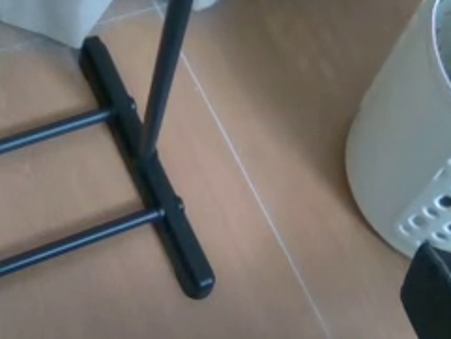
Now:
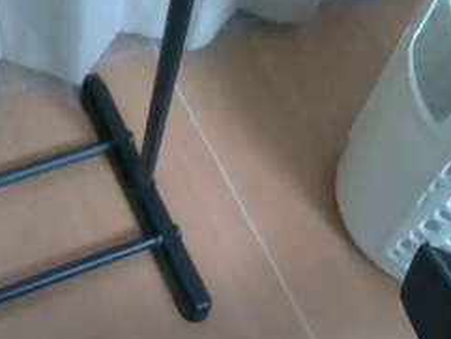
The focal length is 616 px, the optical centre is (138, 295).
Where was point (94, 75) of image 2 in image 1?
[94, 38]
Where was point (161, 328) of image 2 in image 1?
[163, 305]
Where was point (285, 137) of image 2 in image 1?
[293, 105]
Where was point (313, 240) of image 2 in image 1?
[321, 214]
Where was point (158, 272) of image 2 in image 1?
[159, 246]
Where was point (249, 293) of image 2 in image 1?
[254, 268]
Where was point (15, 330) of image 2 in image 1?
[12, 306]
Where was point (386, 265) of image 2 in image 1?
[396, 241]
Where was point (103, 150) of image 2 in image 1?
[103, 118]
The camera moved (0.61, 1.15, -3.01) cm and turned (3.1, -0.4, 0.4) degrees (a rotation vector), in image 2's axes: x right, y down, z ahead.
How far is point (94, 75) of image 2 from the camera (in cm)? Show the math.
Match in image 1: (94, 38)
Lens distortion: small
With the camera's turn undone = (94, 38) rotated by (-3.1, 0.4, -0.4) degrees = (98, 77)
Shift in x = 98 − 94 = 4 px, too small to triangulate
Depth by eye ≈ 93.4 cm
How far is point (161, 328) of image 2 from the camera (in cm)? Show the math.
Match in image 1: (163, 305)
Lens distortion: small
With the camera's turn undone = (163, 305) rotated by (-3.1, 0.4, -0.4) degrees = (168, 338)
Shift in y = 338 − 328 = 10 px
Pixels from centre = 338 − 295 = 43 px
Depth = (focal length × move down − pixels from centre × move ahead) ÷ shift = (616 × 1.15 − 43 × (-3.01)) ÷ 10 = (708.4 − (-129.43)) ÷ 10 = 837.83 ÷ 10 = 83.8 cm
